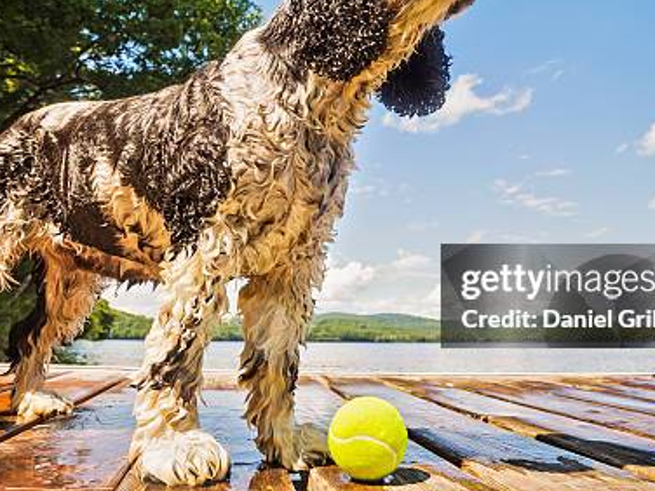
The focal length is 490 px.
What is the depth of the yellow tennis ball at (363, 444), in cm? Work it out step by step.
Edge pixels: (367, 395), (367, 481)
True size ≈ 7.1 cm
Size in the image = 481 - 395 = 86 px
Distance from the camera = focal length · true size / size in the image = 490 · 7.1 / 86 = 40.5 cm
